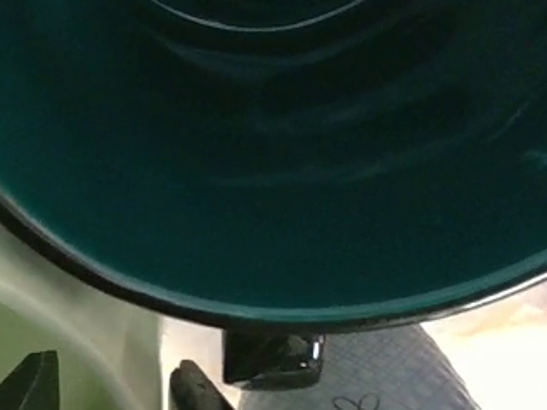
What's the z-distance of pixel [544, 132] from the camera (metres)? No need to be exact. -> 0.10 m, roughly.
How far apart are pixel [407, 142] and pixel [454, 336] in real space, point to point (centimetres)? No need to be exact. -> Best guess: 12 cm.
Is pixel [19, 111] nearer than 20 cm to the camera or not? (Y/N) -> Y.
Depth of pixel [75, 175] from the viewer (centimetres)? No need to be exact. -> It's 10 cm away.
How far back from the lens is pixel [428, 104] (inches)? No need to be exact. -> I'd say 5 in.
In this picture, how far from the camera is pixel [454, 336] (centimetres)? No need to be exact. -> About 21 cm.
